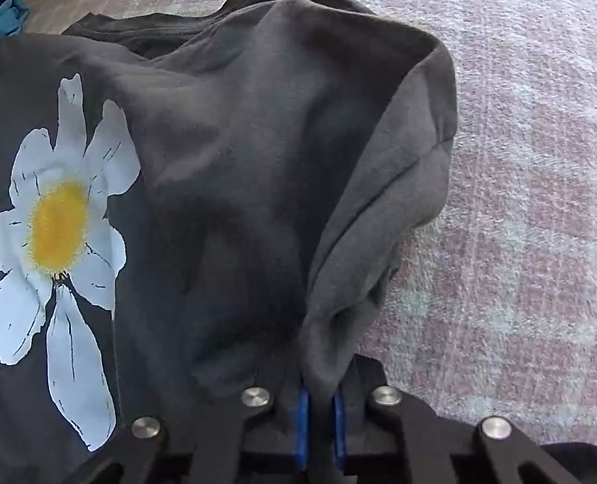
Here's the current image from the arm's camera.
Prompt: Would the surface at [314, 405] be more than 4 centimetres from the camera in this shot? True or false?
Response: True.

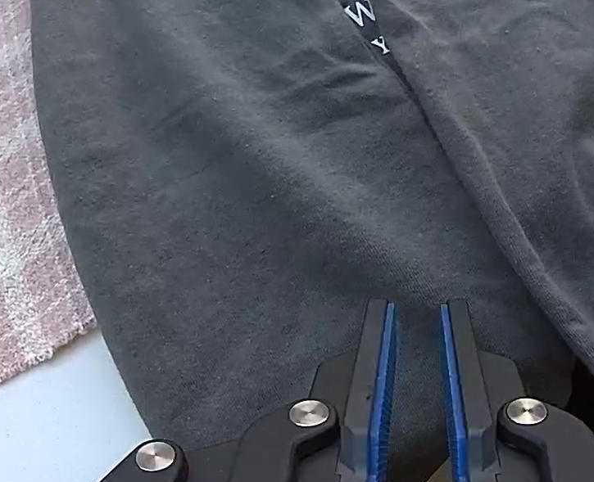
Prompt: Would the surface at [514, 33] be more than 40 centimetres from the camera in this shot? True or false?
Response: False.

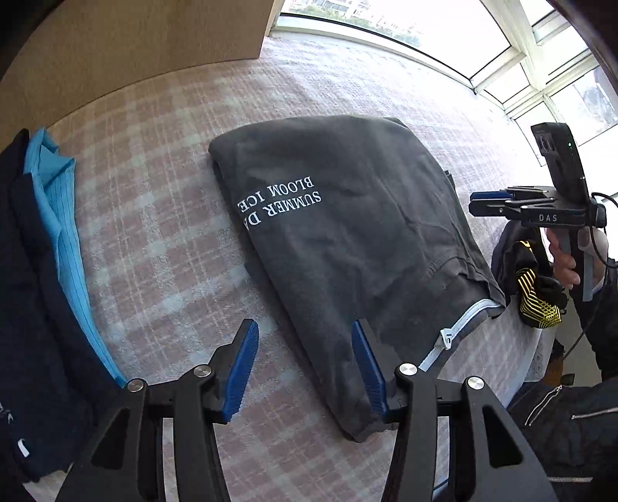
Prompt: Would the surface at [319, 69] be more than 40 centimetres from the camera in this shot? True or false?
Response: False.

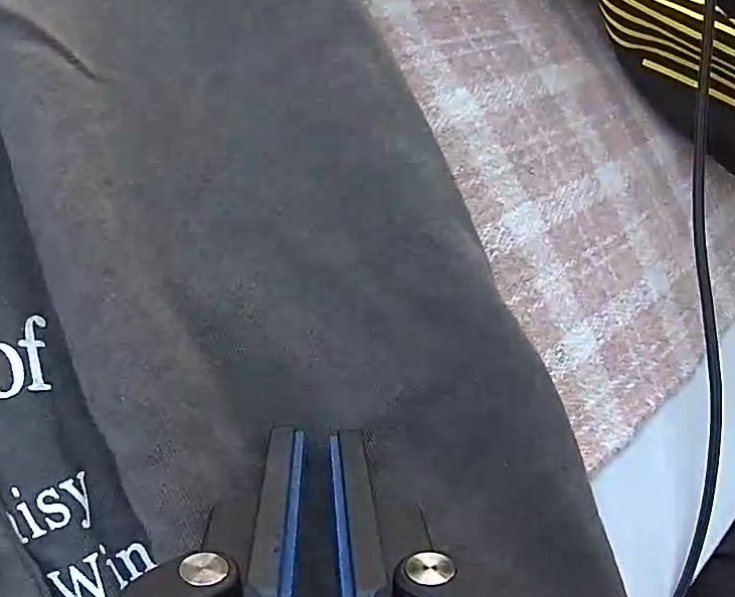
Prompt: Would the surface at [670, 295] be more than 40 centimetres from the camera in this shot? True or false?
Response: False.

